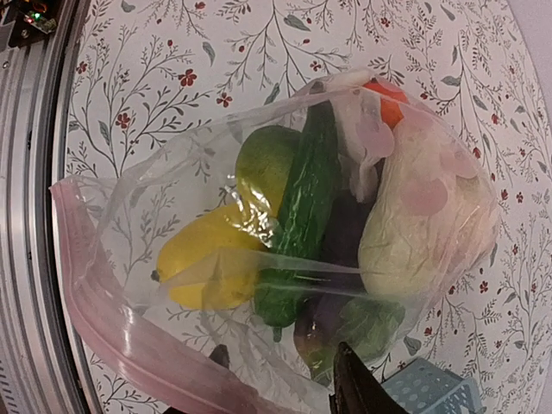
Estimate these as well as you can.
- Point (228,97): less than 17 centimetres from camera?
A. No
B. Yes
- A.
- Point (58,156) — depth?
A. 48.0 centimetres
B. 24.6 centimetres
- B.
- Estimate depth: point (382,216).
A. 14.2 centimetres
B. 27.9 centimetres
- A.
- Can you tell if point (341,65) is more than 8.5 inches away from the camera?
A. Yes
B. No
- A.
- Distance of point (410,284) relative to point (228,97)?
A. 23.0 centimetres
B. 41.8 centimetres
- A.
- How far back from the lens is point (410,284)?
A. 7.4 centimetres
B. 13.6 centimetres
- B.
